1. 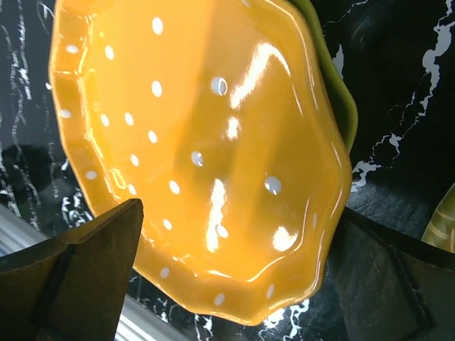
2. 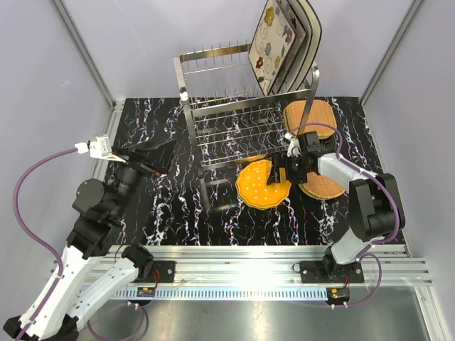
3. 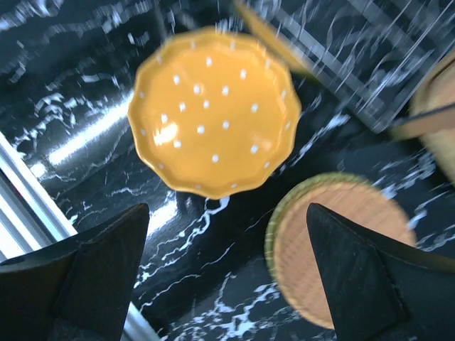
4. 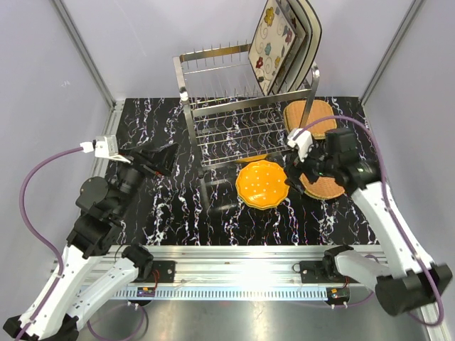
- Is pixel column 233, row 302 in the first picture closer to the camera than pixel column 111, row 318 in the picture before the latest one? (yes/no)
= no
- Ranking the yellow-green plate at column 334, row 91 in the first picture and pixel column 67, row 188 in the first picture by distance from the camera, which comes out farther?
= pixel column 67, row 188 in the first picture
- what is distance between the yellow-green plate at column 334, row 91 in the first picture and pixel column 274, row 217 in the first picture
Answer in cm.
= 5.9
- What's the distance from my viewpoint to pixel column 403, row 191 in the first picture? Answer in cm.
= 15.2
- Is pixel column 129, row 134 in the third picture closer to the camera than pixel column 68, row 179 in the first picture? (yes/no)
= no
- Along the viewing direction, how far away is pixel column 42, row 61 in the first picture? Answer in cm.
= 24.4
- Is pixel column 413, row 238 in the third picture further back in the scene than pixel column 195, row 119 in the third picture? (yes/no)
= yes
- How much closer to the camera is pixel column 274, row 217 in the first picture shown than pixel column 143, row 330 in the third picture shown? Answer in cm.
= 21.0
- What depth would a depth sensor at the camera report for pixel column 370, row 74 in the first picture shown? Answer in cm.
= 13.8
